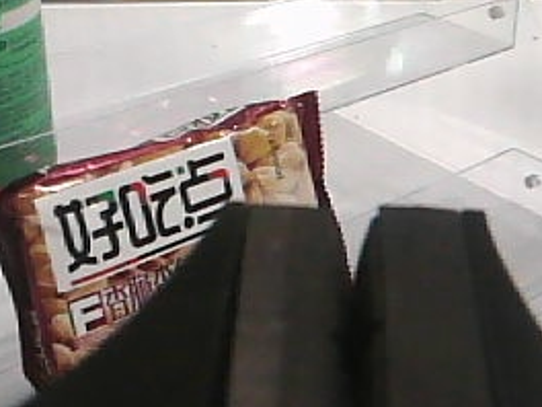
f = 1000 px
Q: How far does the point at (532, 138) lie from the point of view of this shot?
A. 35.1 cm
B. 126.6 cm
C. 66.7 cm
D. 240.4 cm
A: C
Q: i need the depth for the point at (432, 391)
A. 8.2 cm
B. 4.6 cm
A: A
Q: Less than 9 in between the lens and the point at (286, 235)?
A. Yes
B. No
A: A
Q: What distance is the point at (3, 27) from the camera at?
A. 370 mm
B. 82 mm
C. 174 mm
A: A
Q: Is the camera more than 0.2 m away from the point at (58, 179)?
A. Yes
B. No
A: A
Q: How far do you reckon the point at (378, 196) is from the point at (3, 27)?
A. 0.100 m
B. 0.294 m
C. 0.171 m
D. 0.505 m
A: B
